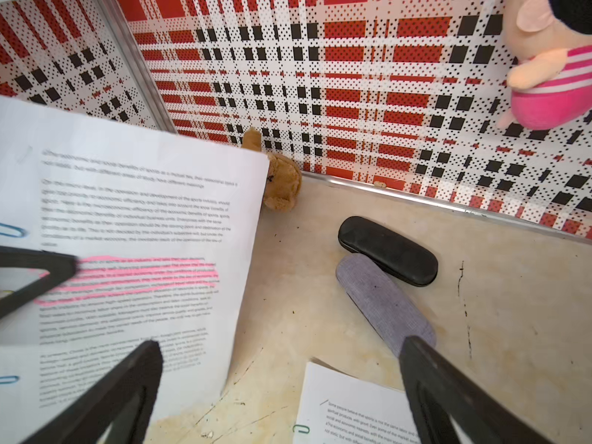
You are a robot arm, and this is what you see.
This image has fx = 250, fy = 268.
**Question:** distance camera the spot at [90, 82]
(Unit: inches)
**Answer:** 21.2

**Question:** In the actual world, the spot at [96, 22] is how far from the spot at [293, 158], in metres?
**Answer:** 0.532

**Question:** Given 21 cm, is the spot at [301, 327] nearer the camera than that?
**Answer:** No

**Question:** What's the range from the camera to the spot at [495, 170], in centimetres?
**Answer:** 47.9

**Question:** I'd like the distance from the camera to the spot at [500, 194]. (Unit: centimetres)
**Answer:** 50.7

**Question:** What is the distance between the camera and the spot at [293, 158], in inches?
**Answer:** 26.0

